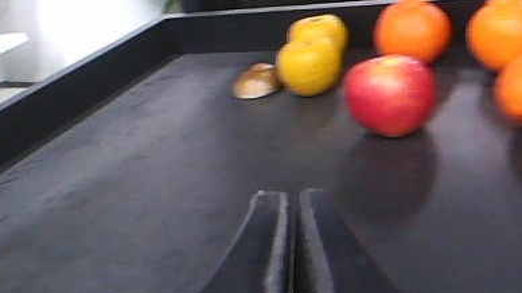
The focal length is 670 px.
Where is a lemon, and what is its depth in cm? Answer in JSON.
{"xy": [310, 61], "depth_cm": 86.0}
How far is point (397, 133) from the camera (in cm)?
71.3
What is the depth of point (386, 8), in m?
0.97
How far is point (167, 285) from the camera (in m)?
0.57
